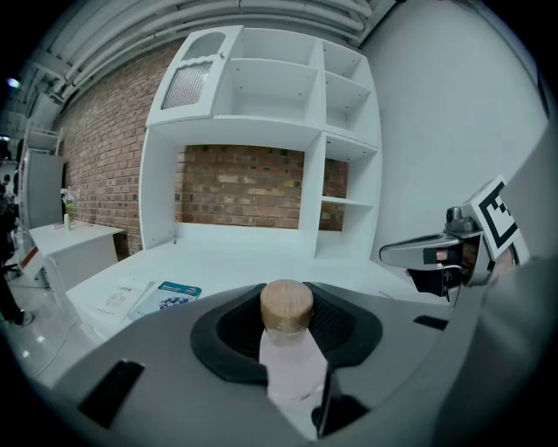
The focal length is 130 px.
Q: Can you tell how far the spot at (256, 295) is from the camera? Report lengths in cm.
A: It's about 7.5 cm away.
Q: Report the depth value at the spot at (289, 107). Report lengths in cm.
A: Somewhere near 59.0 cm.
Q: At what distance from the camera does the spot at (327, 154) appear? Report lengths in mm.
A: The spot at (327, 154) sits about 599 mm away.
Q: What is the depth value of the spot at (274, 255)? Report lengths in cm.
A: 53.4 cm from the camera.
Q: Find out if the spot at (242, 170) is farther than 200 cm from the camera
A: Nope.
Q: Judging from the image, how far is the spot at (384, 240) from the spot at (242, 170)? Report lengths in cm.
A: The distance is about 100.3 cm.
